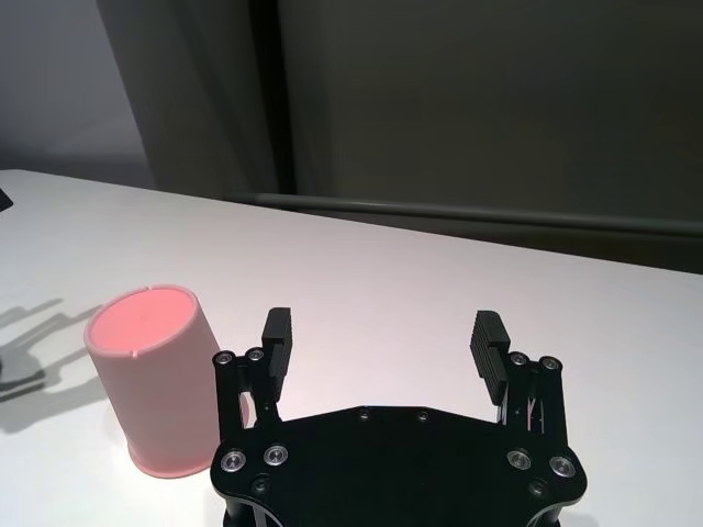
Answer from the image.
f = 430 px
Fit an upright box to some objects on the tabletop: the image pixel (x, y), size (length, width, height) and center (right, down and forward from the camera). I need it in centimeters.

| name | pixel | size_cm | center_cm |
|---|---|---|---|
| pink cup | [152, 349] | [5.3, 5.2, 8.5] | [-9.1, 6.2, 22.0] |

